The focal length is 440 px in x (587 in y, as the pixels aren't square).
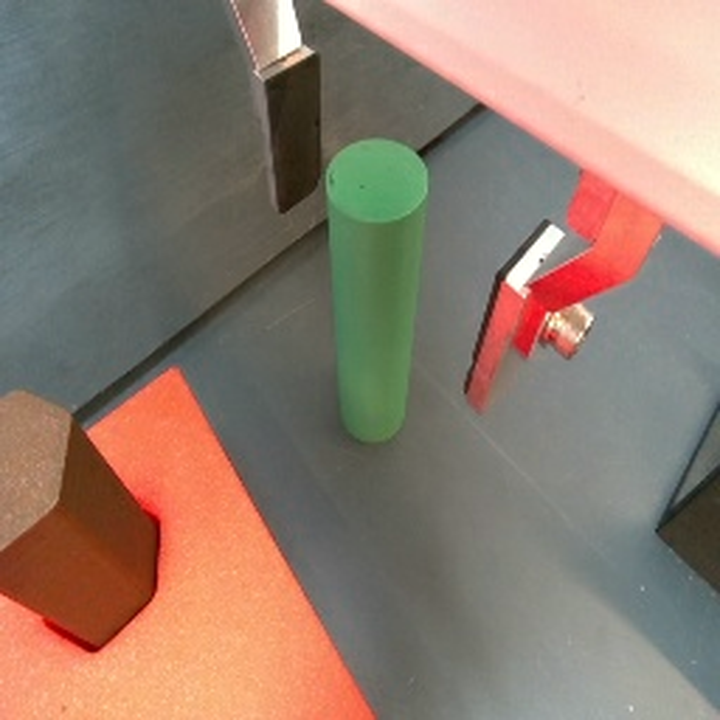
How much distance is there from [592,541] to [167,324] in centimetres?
21.4

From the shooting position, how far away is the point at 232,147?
0.790ft

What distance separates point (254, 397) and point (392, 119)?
0.169 m

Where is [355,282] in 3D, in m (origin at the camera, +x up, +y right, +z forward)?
(0.020, 0.001, 0.146)

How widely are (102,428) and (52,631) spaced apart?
5.1 cm

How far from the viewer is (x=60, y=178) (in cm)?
20.2

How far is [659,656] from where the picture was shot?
0.165 metres

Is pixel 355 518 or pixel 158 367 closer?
pixel 355 518

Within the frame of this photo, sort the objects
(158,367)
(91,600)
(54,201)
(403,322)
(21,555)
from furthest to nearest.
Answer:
(158,367)
(54,201)
(403,322)
(91,600)
(21,555)

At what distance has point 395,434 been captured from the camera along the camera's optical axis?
210 mm

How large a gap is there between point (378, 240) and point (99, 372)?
0.157 m

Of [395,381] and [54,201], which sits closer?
[395,381]

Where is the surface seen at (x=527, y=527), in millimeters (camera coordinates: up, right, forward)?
(-53, 75, 188)

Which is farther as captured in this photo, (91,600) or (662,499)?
(662,499)

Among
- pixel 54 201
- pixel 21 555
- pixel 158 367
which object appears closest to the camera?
pixel 21 555

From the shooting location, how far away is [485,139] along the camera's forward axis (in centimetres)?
32.1

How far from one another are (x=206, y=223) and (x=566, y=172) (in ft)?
0.783

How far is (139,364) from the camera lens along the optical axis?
0.230 metres

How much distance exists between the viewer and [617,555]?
0.596 ft

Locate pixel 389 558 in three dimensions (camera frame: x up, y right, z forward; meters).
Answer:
(-0.061, 0.016, 0.184)

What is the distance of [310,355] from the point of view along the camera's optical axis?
23.3cm

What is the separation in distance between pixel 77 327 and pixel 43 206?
0.043 m

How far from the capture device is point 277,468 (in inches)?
8.00
